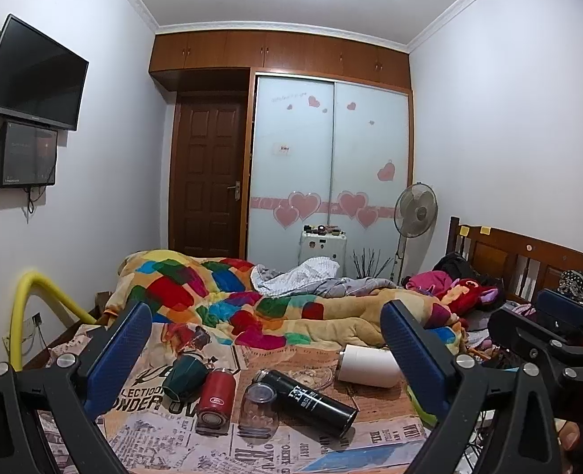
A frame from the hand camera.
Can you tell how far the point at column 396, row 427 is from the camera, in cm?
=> 40.3
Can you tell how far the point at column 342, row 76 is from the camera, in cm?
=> 218.1
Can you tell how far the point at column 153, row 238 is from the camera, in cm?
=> 272.9
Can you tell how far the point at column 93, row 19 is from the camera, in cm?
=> 96.4
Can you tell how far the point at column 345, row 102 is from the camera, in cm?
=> 226.1
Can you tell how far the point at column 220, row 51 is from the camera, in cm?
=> 204.7
